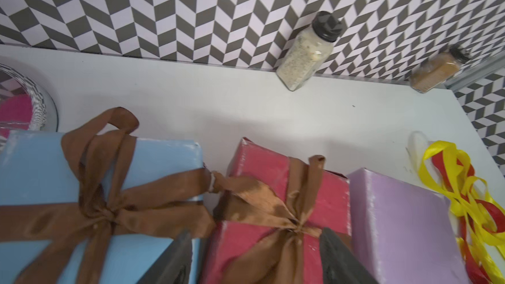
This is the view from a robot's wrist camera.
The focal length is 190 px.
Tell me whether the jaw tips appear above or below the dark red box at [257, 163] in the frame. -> The jaw tips appear below the dark red box at [257, 163] in the frame.
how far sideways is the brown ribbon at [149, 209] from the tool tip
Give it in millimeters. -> It's 67 millimeters to the left.
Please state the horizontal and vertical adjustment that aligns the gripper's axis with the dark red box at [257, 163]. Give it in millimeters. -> The gripper should go 15 millimeters to the right and 30 millimeters down.
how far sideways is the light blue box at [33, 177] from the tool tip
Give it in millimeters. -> It's 141 millimeters to the left.
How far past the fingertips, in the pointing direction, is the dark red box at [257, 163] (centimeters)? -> 8.6 centimeters.
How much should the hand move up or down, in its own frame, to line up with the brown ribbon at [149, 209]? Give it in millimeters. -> The gripper should go 29 millimeters down.
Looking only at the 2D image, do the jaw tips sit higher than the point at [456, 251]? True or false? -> True.
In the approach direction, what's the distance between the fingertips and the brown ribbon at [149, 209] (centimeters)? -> Close to 3.4 centimeters.
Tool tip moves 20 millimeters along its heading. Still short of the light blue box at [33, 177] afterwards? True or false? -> True.
